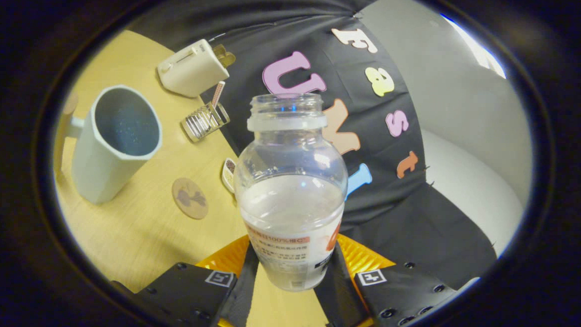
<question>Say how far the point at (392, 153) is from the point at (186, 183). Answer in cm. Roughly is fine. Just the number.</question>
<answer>119</answer>
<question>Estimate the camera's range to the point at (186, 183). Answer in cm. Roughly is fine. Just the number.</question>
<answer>22</answer>
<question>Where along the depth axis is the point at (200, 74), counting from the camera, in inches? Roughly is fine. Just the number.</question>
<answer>12</answer>
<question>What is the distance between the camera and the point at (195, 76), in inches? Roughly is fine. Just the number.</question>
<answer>11</answer>
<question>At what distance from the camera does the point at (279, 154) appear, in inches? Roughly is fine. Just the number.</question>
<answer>3</answer>
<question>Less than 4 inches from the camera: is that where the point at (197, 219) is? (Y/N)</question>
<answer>N.</answer>
